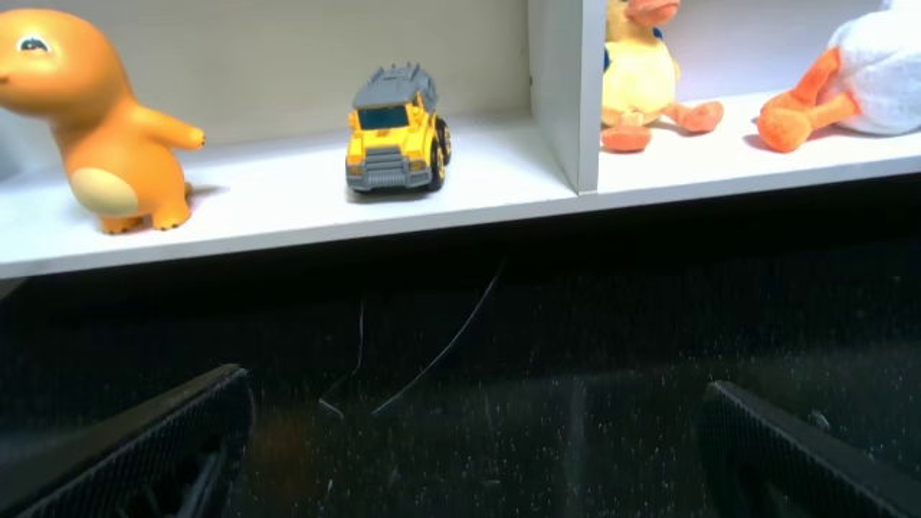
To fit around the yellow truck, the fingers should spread 72 mm.
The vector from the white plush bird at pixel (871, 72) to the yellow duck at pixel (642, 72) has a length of 131 mm.
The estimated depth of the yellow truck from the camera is 312 mm.
